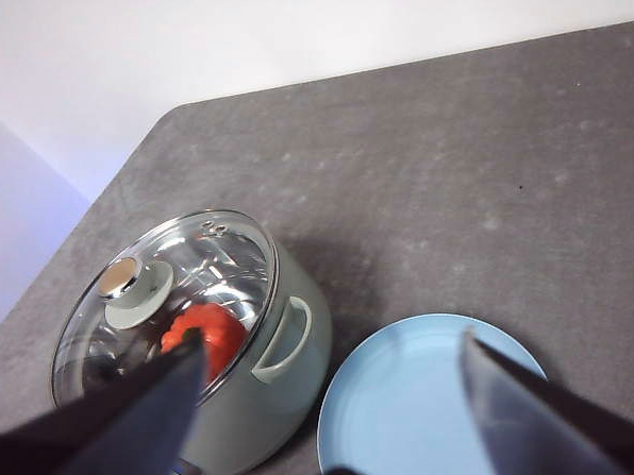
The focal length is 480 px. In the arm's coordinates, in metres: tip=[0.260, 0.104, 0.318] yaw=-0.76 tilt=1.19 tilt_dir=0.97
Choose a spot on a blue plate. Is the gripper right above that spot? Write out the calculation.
Blue plate: at (395, 421)
Where the gripper would land: below the picture
Gap right in the picture ~ -0.053 m
Gap up in the picture ~ 0.119 m
Picture right, in the arm's axes = (cos(yaw), sin(yaw)) = (cos(-0.76), sin(-0.76)) = (0.725, -0.689)
Picture up, in the arm's axes = (-sin(yaw), cos(yaw)) = (0.689, 0.725)
Move = gap right * picture right + gap up * picture up = -0.053 * (0.725, -0.689) + 0.119 * (0.689, 0.725) = (0.044, 0.123) m
Target = tip + move = (0.260, 0.104) + (0.044, 0.123) = (0.304, 0.227) m
Length of the move = sqrt(0.044**2 + 0.123**2) = 0.131 m
Lined up (within 0.02 m)? 0.131 >= 0.02, so no
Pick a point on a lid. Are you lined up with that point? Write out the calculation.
Lid: at (211, 256)
Where the gripper would land: below the picture
Gap right in the picture ~ -0.218 m
Gap up in the picture ~ 0.288 m
Picture right, in the arm's axes = (cos(yaw), sin(yaw)) = (cos(-0.76), sin(-0.76)) = (0.725, -0.689)
Picture up, in the arm's axes = (-sin(yaw), cos(yaw)) = (0.689, 0.725)
Move = gap right * picture right + gap up * picture up = -0.218 * (0.725, -0.689) + 0.288 * (0.689, 0.725) = (0.040, 0.359) m
Target = tip + move = (0.260, 0.104) + (0.040, 0.359) = (0.300, 0.463) m
Length of the move = sqrt(0.040**2 + 0.359**2) = 0.361 m
Lined up (within 0.02 m)? 0.361 >= 0.02, so no
